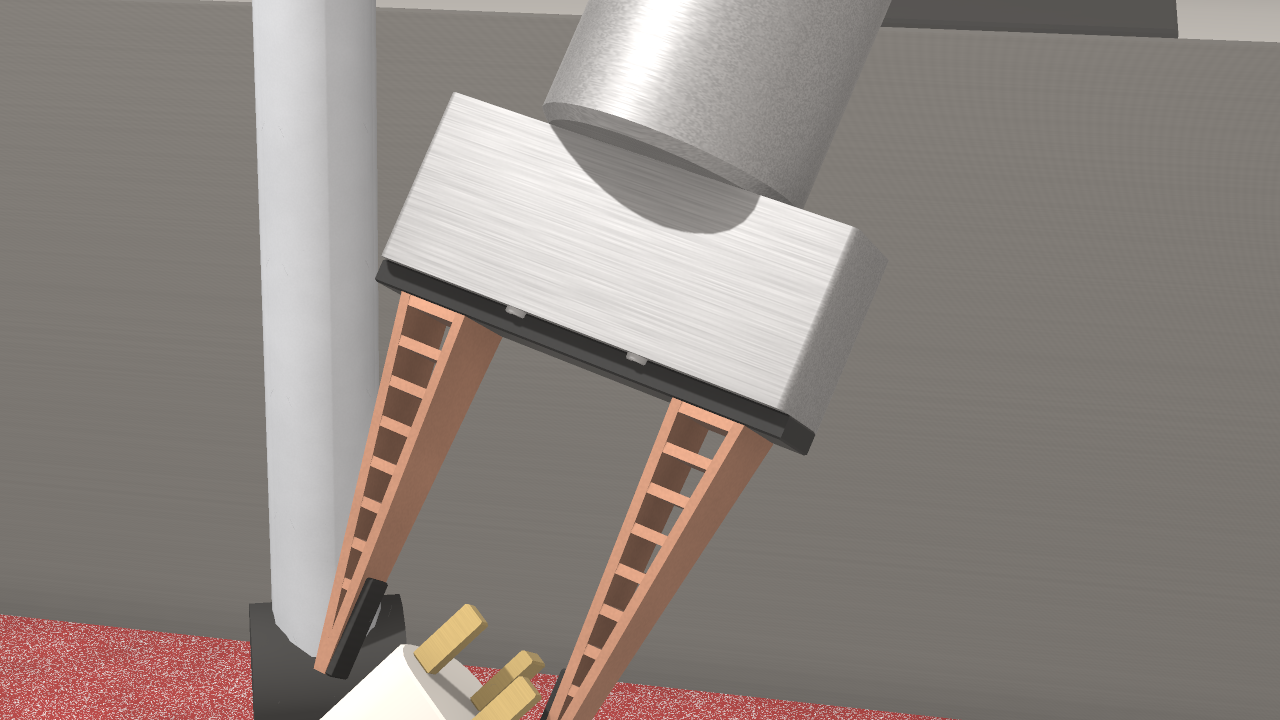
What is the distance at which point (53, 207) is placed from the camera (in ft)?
4.703

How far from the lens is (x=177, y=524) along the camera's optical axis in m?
1.475

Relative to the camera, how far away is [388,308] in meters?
1.396

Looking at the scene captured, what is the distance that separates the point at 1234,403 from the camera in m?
1.284

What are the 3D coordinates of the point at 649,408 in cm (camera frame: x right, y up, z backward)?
(0.6, -3.1, -137.2)

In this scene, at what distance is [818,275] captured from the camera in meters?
0.474

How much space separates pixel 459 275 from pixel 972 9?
174.2 centimetres

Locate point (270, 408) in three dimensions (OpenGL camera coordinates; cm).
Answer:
(-16.1, -2.1, -92.5)

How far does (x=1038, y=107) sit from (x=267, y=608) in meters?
0.565

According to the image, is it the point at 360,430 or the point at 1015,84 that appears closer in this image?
the point at 360,430

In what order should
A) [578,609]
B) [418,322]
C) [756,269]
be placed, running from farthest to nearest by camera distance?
[578,609] → [418,322] → [756,269]

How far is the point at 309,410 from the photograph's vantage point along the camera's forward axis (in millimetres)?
913

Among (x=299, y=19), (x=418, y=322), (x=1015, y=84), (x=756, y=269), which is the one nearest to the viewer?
(x=756, y=269)

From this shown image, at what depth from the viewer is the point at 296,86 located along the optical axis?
853 mm

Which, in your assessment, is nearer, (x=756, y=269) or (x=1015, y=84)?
(x=756, y=269)

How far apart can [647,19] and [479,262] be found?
7.2cm

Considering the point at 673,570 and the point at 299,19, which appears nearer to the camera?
the point at 673,570

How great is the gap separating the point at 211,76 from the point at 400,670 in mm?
961

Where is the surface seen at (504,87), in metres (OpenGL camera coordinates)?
(-0.086, 0.172, -1.338)

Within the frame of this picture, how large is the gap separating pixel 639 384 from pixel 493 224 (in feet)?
0.181

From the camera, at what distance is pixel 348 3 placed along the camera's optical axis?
84.5 centimetres

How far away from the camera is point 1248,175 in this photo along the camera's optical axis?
1.247 metres

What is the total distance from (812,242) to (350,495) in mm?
495
